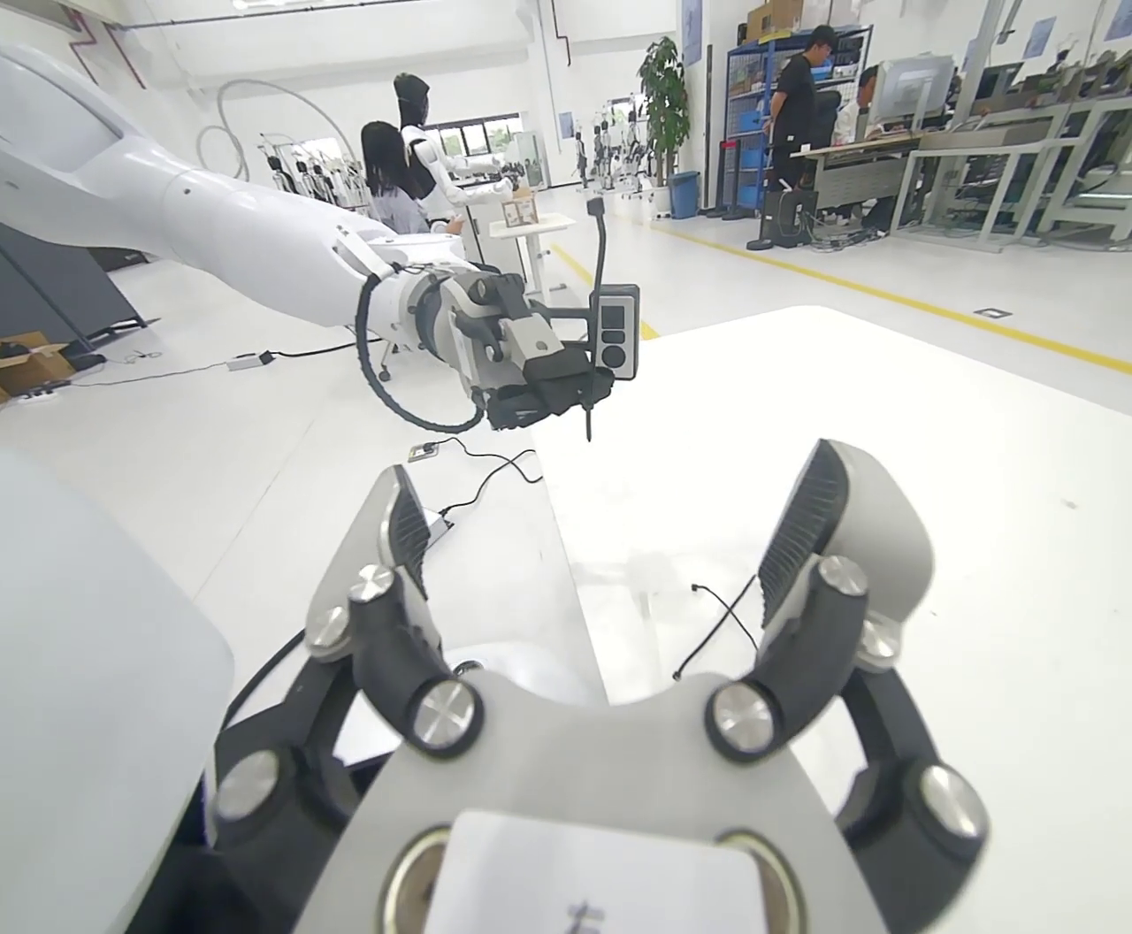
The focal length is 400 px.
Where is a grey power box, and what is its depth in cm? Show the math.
Pixel: (615, 341)
Edge pixels: (614, 376), (617, 285)
Size in the image = √((617 − 614)² + (376 − 285)²) = 91 px
Actual size ≈ 6.5 cm
Distance from the camera = focal length × actual size ÷ size in the image = 400 × 6.5 ÷ 91 = 28.6 cm
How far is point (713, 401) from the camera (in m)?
0.528
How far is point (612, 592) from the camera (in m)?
0.316
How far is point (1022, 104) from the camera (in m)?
2.949
